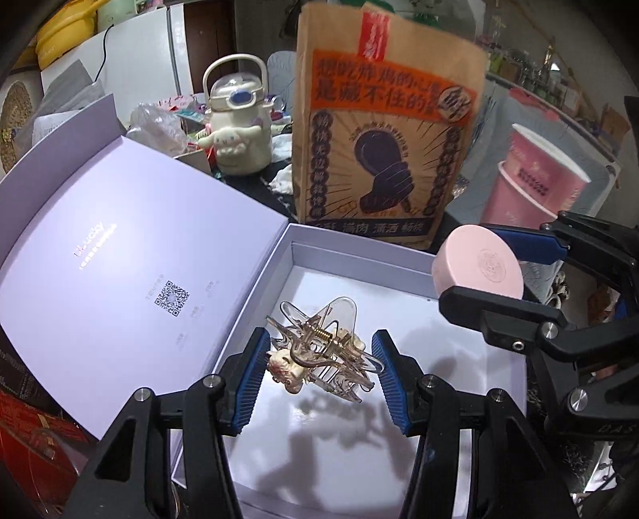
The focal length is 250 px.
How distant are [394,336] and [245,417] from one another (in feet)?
0.537

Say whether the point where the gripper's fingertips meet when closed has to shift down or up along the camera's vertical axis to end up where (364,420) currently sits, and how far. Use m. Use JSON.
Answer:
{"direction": "down", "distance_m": 0.082}

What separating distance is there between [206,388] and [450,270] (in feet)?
0.347

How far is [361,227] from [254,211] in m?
0.103

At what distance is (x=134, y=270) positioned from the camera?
5.24 inches

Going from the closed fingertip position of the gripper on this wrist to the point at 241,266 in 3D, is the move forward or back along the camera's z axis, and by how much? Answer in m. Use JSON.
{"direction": "forward", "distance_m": 0.042}

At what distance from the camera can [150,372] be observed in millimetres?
112

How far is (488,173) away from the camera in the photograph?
0.587 meters

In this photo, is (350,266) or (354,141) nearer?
(354,141)

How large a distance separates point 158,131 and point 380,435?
16.01 inches

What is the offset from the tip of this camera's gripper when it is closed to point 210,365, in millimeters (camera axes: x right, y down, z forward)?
(-66, 24, 2)

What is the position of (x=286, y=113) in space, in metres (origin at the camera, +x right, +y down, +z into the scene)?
(-0.086, -0.427, 0.569)

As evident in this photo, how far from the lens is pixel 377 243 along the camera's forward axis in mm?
204

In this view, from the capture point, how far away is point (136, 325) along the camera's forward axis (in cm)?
12.0

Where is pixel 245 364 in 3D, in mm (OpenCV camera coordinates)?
(-28, 36, 87)

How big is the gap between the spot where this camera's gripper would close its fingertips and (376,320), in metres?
0.102

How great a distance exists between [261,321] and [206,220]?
94 mm

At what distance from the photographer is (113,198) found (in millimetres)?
144

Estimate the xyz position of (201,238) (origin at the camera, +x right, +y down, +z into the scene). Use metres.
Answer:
(-0.087, -0.024, 0.167)

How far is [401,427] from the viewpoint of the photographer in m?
0.067

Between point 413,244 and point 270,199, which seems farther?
point 270,199

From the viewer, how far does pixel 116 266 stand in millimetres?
127

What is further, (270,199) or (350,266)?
(270,199)

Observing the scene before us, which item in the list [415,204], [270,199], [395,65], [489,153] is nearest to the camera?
[395,65]

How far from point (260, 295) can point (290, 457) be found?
0.130 meters

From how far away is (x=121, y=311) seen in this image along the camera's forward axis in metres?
0.118

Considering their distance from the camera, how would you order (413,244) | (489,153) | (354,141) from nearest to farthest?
(354,141)
(413,244)
(489,153)
